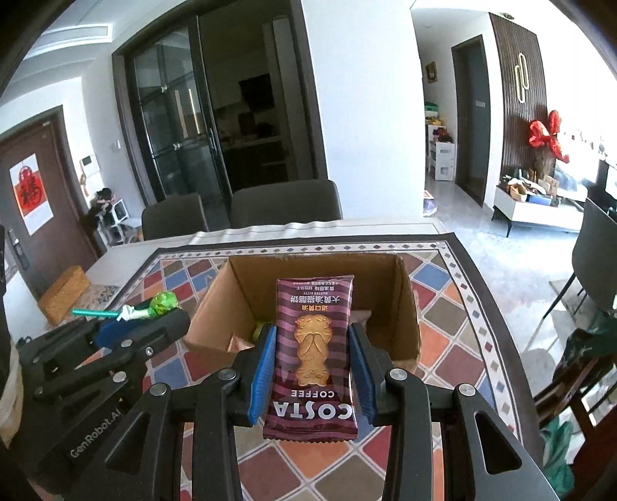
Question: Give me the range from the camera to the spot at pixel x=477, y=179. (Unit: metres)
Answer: It's 2.386 m away.

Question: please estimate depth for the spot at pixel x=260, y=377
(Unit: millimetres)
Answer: Depth: 78 mm.

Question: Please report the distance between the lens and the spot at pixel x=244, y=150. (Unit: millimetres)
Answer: 3105 mm, roughly.

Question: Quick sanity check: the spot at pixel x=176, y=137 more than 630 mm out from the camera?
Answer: Yep.

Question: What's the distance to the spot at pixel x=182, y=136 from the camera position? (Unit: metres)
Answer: Its depth is about 1.374 m.

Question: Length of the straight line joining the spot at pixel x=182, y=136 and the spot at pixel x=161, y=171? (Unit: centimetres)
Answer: Just about 38.3 cm.

